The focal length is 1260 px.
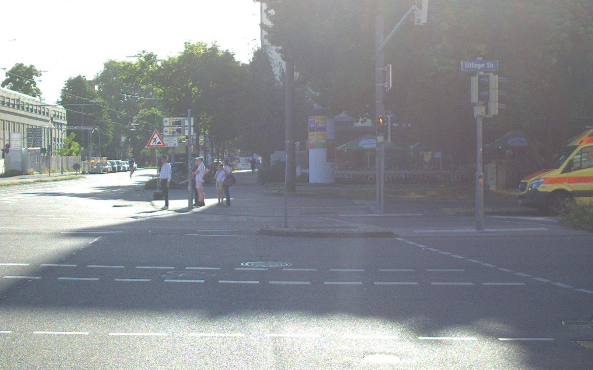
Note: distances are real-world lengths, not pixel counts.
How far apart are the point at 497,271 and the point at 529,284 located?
160 centimetres

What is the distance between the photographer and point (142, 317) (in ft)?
41.5

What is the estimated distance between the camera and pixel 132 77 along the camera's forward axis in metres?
78.8

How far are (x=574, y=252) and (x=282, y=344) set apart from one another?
36.8 feet

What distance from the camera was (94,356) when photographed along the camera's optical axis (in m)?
10.2

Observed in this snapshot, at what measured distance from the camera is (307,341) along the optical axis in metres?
11.2

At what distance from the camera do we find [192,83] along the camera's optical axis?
76.5m

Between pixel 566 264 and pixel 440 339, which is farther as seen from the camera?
pixel 566 264

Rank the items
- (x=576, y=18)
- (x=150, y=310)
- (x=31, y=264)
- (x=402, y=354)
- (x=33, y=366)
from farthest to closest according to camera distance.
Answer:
(x=576, y=18) > (x=31, y=264) > (x=150, y=310) > (x=402, y=354) > (x=33, y=366)

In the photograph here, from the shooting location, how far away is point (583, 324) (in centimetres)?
1279

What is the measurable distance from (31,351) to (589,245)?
14256 millimetres

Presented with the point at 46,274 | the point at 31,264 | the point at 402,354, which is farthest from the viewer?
the point at 31,264

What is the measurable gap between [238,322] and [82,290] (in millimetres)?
3319

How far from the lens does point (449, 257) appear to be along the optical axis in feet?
65.9

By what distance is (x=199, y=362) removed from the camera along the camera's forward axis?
985 cm

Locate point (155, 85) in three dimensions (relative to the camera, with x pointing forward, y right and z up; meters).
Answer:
(79.02, -8.84, 6.20)

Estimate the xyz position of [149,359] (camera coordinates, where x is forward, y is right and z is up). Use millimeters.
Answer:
(10038, -1173, -1382)

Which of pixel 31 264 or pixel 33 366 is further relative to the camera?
pixel 31 264

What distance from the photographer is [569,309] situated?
550 inches

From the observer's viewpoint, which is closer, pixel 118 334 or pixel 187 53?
pixel 118 334

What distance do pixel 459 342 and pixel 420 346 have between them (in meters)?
0.46

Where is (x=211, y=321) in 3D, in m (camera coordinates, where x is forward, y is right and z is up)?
(12.45, -0.84, -1.34)

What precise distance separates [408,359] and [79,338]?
2.96 m
